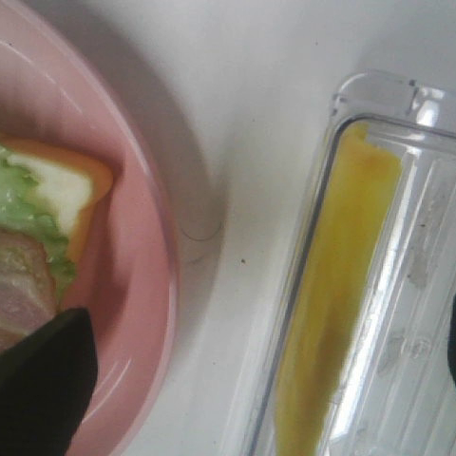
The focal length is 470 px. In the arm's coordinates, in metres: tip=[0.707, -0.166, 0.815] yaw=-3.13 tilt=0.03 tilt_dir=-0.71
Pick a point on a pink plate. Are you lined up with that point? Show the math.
Pink plate: pixel (28, 85)
Going straight down, the gripper lands at: (265, 229)
Error right in the image ~ -0.083 m
Error up in the image ~ 0.054 m
Image right, in the arm's axes = (cos(yaw), sin(yaw)) = (cos(-3.13), sin(-3.13)) = (-1.000, -0.012)
Image up, in the arm's axes = (-sin(yaw), cos(yaw)) = (0.012, -1.000)
Move = error right * image right + error up * image up = -0.083 * (-1.000, -0.012) + 0.054 * (0.012, -1.000) = (0.084, -0.053) m
Goal = tip + move = (0.707, -0.166) + (0.084, -0.053) = (0.791, -0.219) m
Distance to move = sqrt(0.084**2 + (-0.053)**2) = 0.099 m
Lined up (within 0.02 m)? 0.099 >= 0.02, so no
